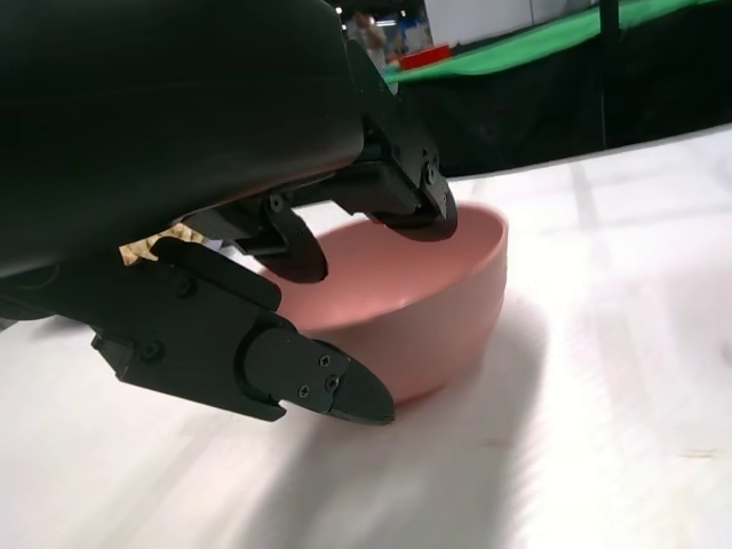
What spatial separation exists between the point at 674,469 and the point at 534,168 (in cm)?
41.1

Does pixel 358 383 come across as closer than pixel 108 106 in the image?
No

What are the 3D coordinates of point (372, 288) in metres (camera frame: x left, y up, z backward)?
(0.000, -0.008, -0.265)

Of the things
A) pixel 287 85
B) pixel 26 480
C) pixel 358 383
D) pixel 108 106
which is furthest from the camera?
pixel 26 480

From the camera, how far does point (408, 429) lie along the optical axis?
186 mm

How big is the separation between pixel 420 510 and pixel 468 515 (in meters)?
0.016

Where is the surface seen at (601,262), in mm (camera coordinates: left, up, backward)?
(-134, 7, -264)

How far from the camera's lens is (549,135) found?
2.428 ft

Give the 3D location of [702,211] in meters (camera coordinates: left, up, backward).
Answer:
(-0.211, 0.041, -0.287)

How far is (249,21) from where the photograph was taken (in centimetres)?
7.0

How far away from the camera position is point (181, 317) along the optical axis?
0.088 m

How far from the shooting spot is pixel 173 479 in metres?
0.201

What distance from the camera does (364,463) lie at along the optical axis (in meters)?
0.176

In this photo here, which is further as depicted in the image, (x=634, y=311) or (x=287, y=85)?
(x=634, y=311)

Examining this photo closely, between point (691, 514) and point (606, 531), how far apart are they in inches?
0.90

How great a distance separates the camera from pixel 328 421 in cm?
20.7

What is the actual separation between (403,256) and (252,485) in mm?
141

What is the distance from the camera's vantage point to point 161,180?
6.2cm

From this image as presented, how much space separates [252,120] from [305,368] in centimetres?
6.1

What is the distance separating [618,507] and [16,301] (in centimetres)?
15.3

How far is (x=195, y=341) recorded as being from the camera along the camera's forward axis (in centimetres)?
9.0

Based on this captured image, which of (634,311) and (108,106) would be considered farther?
(634,311)

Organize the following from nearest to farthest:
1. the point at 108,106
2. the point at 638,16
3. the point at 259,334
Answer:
the point at 108,106, the point at 259,334, the point at 638,16
